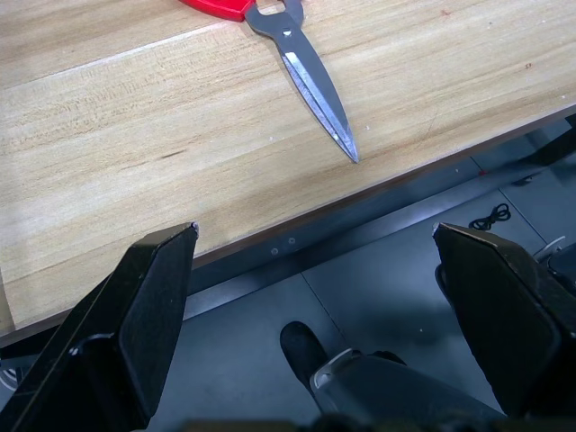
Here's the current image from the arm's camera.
How far is the spot at pixel (546,409) from where the picture was taken? In cm, please. Number only. 6.4
Please determine how far apart the spot at pixel (193,399) and the spot at pixel (257,71) are. In cm, please. Number only. 66.4
From where this photo was taken, how far away is the spot at pixel (193,399)? In cm, please. Number only. 66.7
quick q: the spot at pixel (430,58) under 8cm from the cam? Return a boolean. false
